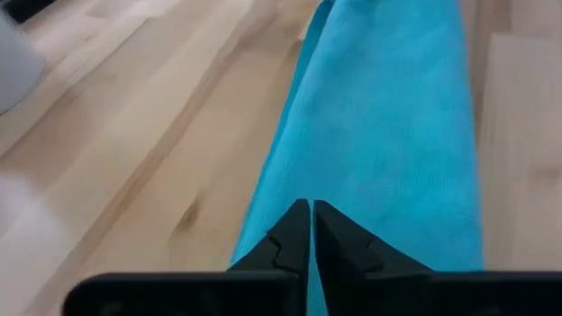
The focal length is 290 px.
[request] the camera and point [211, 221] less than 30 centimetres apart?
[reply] yes
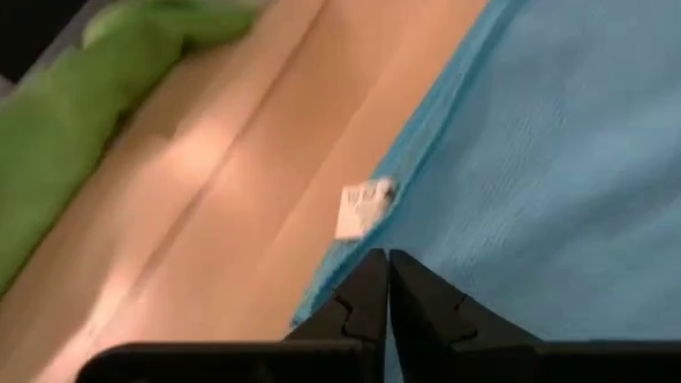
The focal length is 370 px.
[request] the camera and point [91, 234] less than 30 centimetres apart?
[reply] yes
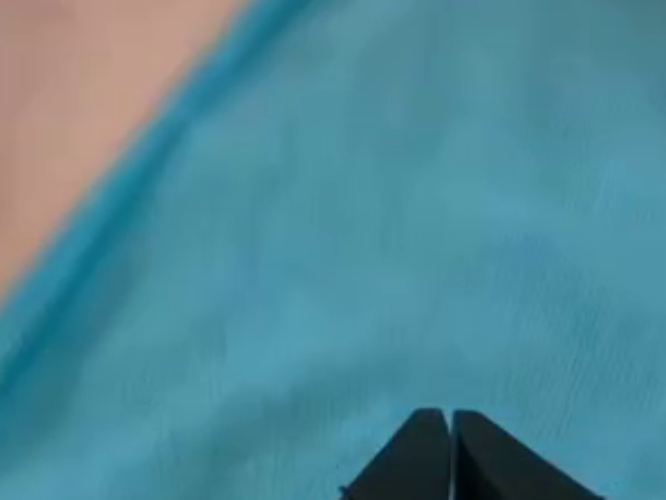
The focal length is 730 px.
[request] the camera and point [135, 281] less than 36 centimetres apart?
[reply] yes
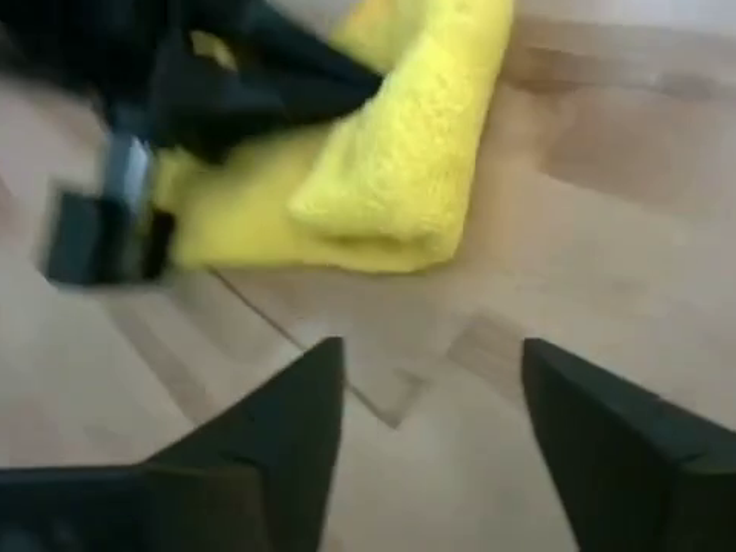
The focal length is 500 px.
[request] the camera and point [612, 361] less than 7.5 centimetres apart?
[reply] no
